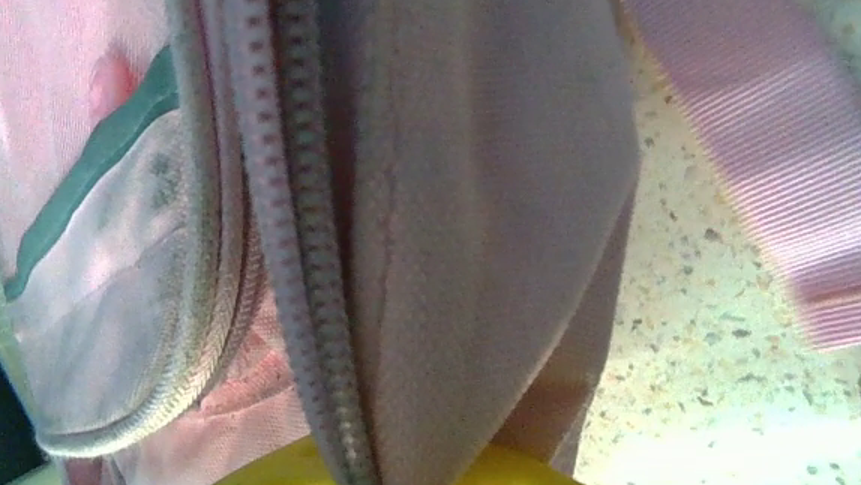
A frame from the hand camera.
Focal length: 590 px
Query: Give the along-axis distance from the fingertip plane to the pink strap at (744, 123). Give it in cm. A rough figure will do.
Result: 5
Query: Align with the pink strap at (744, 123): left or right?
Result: right
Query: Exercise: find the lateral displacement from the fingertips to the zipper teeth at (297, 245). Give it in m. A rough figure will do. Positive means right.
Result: -0.01
